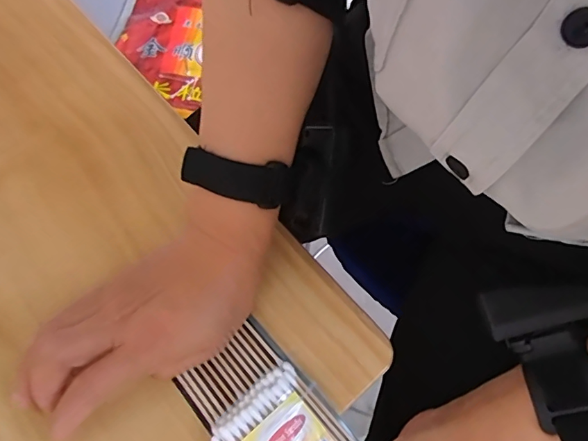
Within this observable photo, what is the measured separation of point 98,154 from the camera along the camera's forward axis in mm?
373

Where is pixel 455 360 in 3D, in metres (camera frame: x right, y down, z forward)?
(0.131, 0.113, 0.366)

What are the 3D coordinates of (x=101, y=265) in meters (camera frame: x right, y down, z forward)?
(-0.129, 0.031, 0.325)

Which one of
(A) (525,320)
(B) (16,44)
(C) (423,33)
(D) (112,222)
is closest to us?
(C) (423,33)

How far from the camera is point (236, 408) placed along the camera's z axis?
27.0 centimetres

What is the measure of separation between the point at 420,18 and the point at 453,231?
264 millimetres

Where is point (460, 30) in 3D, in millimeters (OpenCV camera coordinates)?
(58, -66, 156)

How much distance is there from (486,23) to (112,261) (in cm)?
27.3

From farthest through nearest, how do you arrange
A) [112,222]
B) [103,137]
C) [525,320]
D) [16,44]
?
[16,44]
[103,137]
[112,222]
[525,320]

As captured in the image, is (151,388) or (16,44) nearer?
(151,388)

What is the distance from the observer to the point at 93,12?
1234 millimetres

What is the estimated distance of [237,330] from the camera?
29.1 cm

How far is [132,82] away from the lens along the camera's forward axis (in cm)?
40.8

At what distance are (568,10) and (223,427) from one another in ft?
0.832

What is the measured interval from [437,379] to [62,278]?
0.945 feet

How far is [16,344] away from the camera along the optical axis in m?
0.298

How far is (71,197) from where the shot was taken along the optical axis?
35.4cm

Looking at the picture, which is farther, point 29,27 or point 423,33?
point 29,27

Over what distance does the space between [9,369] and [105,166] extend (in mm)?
153

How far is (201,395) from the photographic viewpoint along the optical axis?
0.277m

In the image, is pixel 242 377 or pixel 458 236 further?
pixel 458 236

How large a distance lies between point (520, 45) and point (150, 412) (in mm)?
263

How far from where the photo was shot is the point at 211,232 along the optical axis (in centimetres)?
28.6
